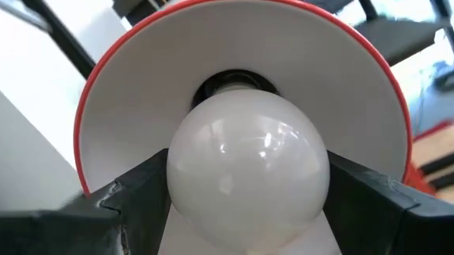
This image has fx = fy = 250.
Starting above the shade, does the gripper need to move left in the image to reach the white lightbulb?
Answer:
No.
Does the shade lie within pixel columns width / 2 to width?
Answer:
No.
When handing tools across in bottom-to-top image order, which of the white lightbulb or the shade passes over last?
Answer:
The shade.
